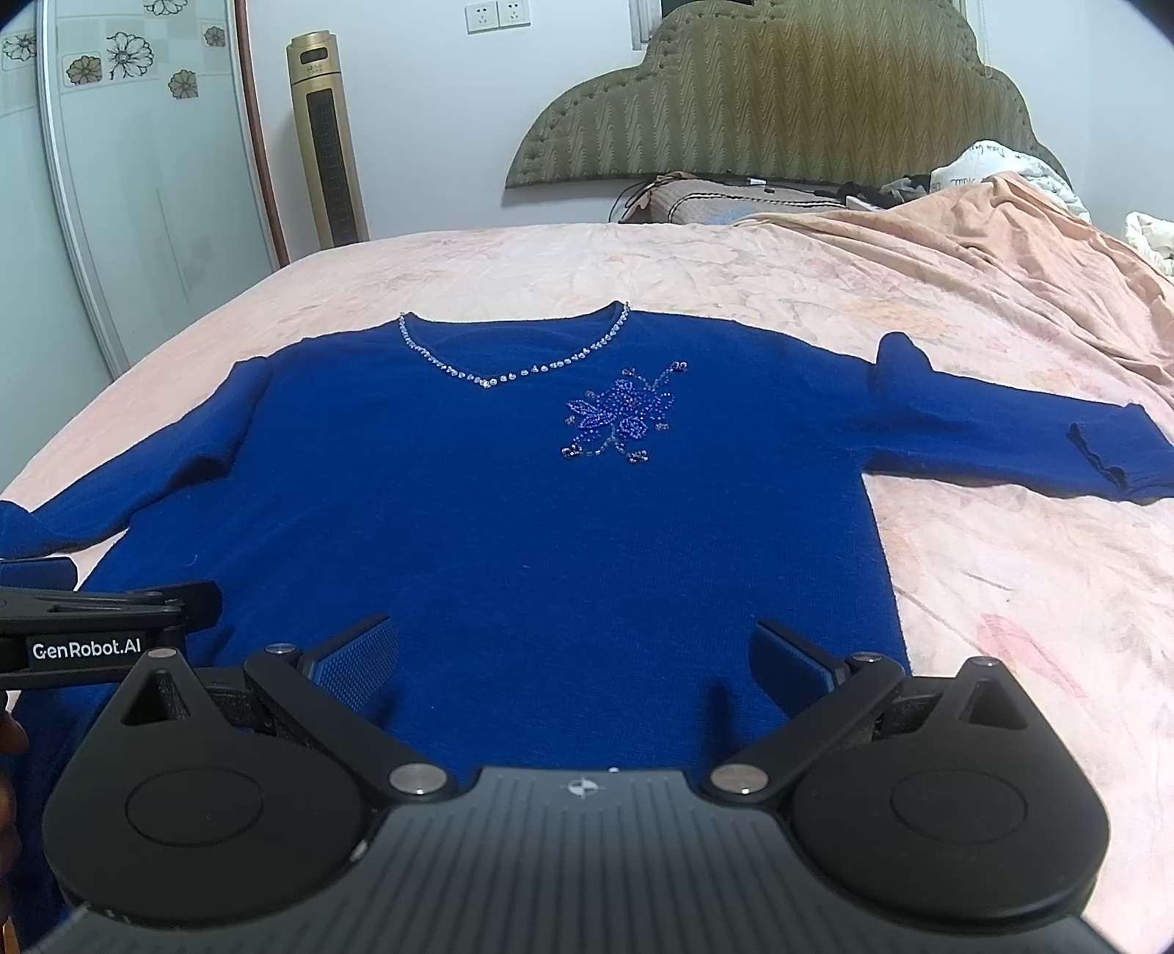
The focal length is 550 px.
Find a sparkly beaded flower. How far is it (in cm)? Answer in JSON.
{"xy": [624, 414], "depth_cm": 30.3}
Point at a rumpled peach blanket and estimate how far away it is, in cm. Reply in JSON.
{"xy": [990, 243], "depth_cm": 53.4}
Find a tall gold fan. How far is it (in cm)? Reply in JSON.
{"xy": [326, 139], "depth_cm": 103.1}
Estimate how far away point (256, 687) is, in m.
0.073
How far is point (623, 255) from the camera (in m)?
0.587
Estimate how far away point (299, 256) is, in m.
1.448
